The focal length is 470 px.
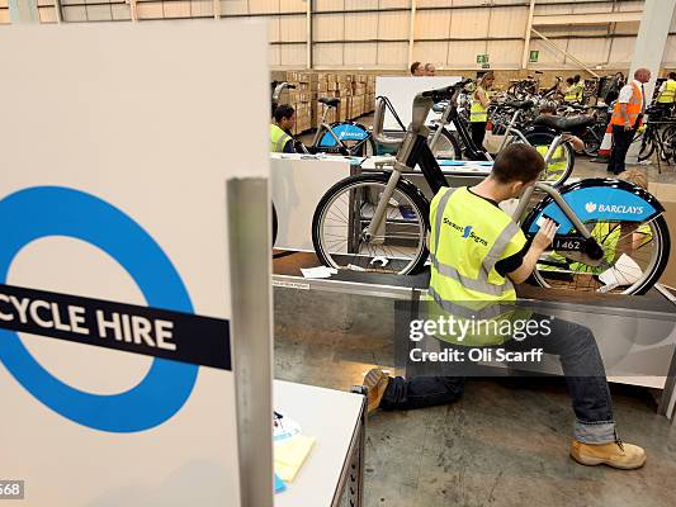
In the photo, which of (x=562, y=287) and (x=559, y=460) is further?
(x=562, y=287)

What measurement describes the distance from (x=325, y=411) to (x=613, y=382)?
191 centimetres

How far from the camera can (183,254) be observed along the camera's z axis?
1.49 ft

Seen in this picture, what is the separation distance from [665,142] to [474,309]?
8352 mm

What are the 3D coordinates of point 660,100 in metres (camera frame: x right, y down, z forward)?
(6.37, -3.02, 9.40)

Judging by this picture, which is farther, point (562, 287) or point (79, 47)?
point (562, 287)

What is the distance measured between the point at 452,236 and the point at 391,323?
4.25ft

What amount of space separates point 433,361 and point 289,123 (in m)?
2.49

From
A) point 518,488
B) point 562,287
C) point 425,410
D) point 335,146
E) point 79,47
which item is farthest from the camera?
point 335,146

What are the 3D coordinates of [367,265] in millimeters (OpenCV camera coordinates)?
(192, 80, 3099)

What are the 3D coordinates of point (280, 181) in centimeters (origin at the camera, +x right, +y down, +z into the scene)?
(-41, -51, 328)

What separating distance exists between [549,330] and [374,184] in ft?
4.25

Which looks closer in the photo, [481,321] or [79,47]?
[79,47]

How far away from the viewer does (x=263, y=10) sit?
1640cm

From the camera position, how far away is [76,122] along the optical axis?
1.49ft

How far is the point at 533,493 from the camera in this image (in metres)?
1.88

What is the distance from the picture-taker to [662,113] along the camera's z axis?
7.91 metres

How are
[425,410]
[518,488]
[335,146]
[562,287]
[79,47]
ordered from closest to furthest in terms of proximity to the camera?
[79,47]
[518,488]
[425,410]
[562,287]
[335,146]

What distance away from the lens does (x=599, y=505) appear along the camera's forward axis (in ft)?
6.02

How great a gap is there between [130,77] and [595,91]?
49.0 feet

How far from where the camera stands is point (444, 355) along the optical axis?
2.35 metres

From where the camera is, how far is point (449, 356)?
7.68 feet

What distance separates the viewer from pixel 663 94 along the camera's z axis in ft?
30.7
